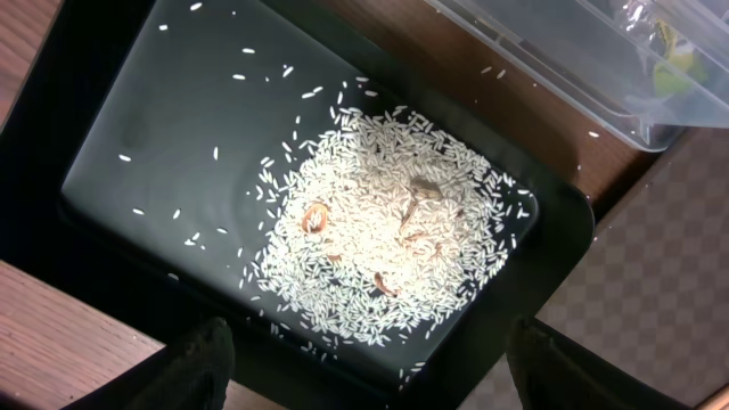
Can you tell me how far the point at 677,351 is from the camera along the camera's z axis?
0.25 meters

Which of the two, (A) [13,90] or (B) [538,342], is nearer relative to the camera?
(B) [538,342]

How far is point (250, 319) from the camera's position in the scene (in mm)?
234

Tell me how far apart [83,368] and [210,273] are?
0.11 meters

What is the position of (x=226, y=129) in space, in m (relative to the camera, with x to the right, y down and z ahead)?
(-0.080, -0.043, 0.208)

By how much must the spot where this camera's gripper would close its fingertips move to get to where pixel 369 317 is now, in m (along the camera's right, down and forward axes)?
(0.002, 0.038, 0.142)

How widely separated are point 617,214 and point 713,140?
0.07 meters

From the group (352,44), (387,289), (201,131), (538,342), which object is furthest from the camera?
(387,289)

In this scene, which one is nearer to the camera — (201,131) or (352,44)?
(352,44)

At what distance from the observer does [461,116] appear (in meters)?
0.19

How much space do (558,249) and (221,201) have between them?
7.75 inches

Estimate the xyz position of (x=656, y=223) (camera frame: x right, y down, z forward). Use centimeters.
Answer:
(18.3, 1.1, 23.1)

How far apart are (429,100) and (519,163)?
0.06 m

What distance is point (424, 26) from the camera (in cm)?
20.3

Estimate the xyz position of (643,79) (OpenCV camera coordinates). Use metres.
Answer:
(0.142, -0.065, 0.188)

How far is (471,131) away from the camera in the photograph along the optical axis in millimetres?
202

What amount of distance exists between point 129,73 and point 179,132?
0.131ft

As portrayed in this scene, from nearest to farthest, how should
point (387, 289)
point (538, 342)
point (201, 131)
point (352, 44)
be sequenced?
1. point (538, 342)
2. point (352, 44)
3. point (201, 131)
4. point (387, 289)

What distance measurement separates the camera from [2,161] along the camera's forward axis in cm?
17.4

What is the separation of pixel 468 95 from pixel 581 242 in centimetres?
10.1

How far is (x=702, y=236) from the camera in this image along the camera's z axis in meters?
0.23

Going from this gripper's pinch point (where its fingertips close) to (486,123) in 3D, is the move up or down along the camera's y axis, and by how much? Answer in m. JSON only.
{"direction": "up", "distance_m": 0.074}

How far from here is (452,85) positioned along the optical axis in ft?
0.69

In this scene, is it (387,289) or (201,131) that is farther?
(387,289)

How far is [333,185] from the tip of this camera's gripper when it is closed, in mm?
130

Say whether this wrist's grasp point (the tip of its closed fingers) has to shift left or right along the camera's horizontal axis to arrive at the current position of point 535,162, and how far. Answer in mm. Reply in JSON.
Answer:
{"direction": "right", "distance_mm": 86}

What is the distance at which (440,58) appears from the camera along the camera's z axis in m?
0.21
